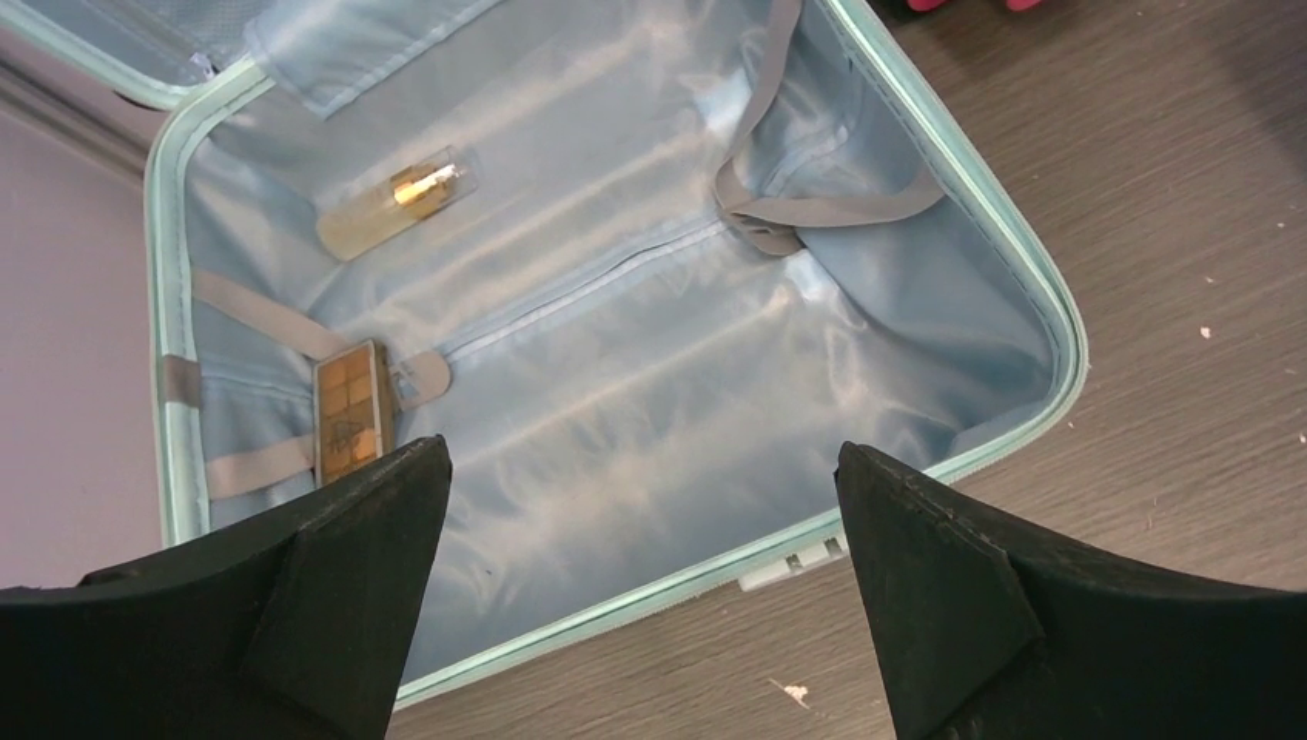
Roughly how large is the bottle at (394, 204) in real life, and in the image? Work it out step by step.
Physical span ≈ 12.6 cm
Edge pixels: (323, 245), (467, 164)
Span in the image = √((467 − 323)² + (245 − 164)²) = 165 px
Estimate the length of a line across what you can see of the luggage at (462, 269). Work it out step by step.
Physical span ≈ 42.8 cm
Edge pixels: (156, 367), (947, 116)
Span in the image = √((947 − 156)² + (367 − 116)²) = 830 px
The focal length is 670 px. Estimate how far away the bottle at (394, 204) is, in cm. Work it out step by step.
Depth = focal length × physical span / span in the image = 670 × 12.6 / 165 = 51.2 cm
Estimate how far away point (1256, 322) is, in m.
0.330
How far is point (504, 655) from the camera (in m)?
0.266
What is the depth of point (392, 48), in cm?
45.4
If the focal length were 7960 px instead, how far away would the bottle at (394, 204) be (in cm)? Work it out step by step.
Depth = focal length × physical span / span in the image = 7960 × 12.6 / 165 = 607.9 cm
